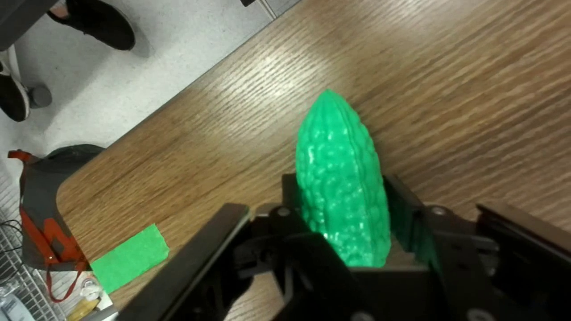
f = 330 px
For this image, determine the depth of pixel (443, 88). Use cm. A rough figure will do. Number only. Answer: 16
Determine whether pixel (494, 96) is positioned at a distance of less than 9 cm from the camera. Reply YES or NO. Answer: NO
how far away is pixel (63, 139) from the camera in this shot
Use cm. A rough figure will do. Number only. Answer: 103
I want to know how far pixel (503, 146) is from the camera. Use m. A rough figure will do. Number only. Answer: 0.16
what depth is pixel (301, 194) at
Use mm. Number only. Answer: 149
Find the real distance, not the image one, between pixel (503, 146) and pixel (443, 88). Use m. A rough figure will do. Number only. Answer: 0.04
